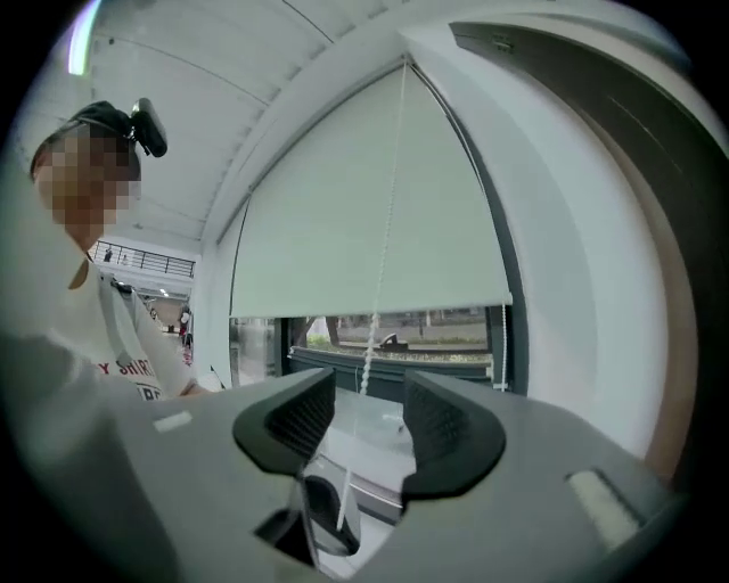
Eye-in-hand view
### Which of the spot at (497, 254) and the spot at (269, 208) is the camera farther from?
the spot at (269, 208)

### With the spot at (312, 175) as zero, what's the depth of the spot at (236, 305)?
14.2 inches

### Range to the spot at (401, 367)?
17.8 inches

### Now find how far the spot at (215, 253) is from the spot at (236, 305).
76.9 inches

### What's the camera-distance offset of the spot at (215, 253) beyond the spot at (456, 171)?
71.4 inches

